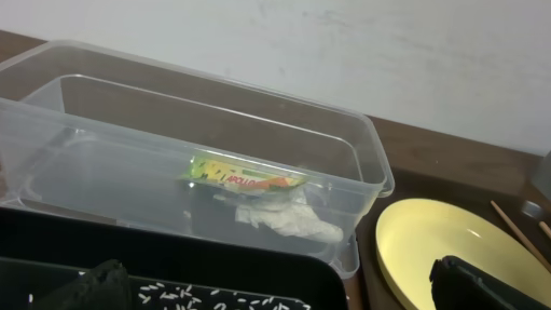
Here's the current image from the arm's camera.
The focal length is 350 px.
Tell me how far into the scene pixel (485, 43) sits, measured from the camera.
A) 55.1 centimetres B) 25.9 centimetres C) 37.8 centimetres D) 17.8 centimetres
A)
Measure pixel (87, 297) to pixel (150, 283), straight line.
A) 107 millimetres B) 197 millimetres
B)
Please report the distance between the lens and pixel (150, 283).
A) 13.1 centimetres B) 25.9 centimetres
B)
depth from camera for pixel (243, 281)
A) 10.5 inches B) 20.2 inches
A)
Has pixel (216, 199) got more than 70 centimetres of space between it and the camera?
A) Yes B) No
B)
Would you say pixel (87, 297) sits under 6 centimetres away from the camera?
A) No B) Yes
A)
